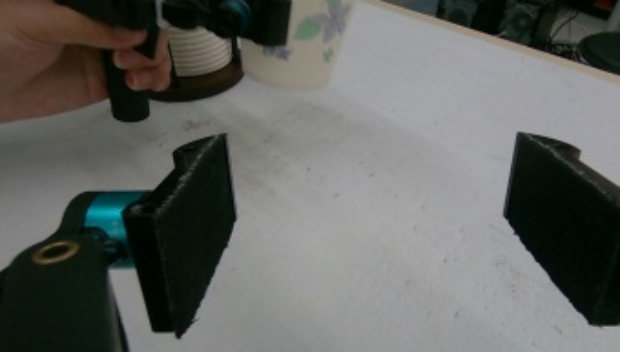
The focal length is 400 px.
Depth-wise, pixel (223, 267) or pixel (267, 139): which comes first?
pixel (223, 267)

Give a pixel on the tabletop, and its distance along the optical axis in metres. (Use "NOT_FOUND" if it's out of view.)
(391, 170), 0.28 metres

